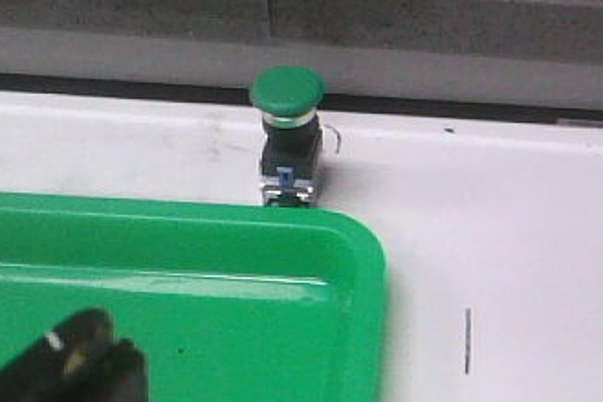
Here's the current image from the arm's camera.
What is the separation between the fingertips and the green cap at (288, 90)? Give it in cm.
around 36.0 centimeters
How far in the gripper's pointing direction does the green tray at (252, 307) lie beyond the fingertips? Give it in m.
around 0.291 meters
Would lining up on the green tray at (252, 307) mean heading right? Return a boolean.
false
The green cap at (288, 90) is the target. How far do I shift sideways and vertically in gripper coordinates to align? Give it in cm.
left 6.7 centimeters, down 7.9 centimeters
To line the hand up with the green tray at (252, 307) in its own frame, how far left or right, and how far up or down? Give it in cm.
left 8.2 centimeters, down 17.5 centimeters
